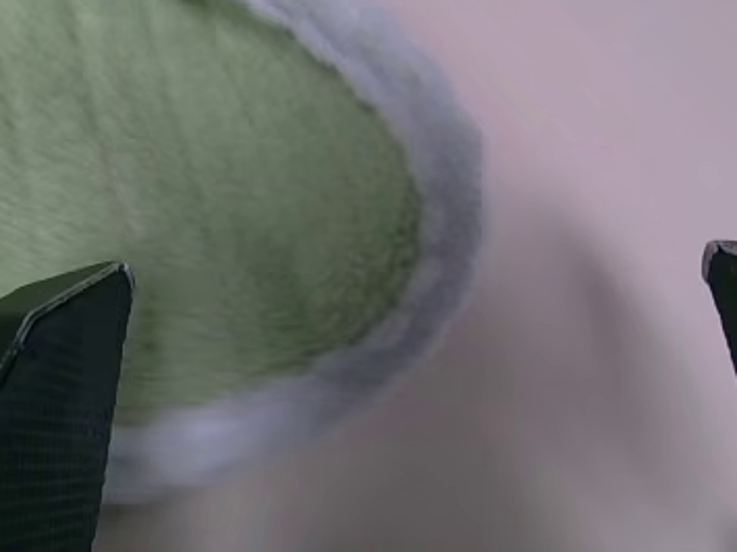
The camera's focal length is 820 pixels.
Q: Work out how far the spot at pixel (260, 194) is from the camera's viewpoint. I need it in cm. Just the number.
A: 12.8
Q: What is the depth value of the spot at pixel (326, 490)? I need it in cm. Just the number.
A: 12.0
Q: Does the spot at pixel (270, 343) fall at a range of less than 6 centimetres from the camera?
A: no
Q: At what distance from the camera does the spot at pixel (113, 28) appear? I need it in cm. Just the number.
A: 13.2
Q: Tell me how far it is between the spot at pixel (326, 490) and the spot at pixel (113, 28). I need it in cm. Just the number.
A: 8.1
Q: Where along the depth axis is the spot at pixel (291, 40), counting from the camera? I need it in cm. Just the number.
A: 13.9
Q: How far is the spot at pixel (410, 519) from me, looking through this camera? I need it in cm. Just the number.
A: 12.4
Q: At what distance from the camera does the spot at pixel (598, 494) appear? I need it in cm. Just the number.
A: 13.8
